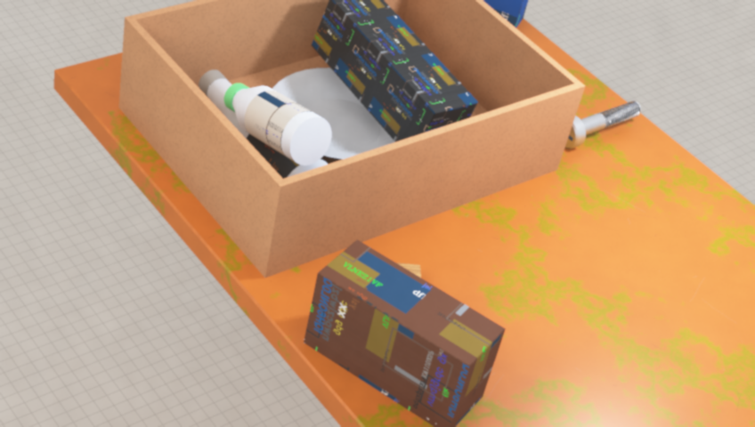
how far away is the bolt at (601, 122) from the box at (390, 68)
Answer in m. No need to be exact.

My estimate is 0.3 m.

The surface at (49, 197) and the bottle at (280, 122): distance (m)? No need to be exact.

My estimate is 1.3 m.

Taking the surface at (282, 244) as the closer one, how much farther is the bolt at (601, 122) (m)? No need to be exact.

0.3 m.

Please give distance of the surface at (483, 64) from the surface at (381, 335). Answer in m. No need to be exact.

Roughly 0.5 m in a straight line.

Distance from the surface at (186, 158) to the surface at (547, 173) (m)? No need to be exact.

~0.4 m

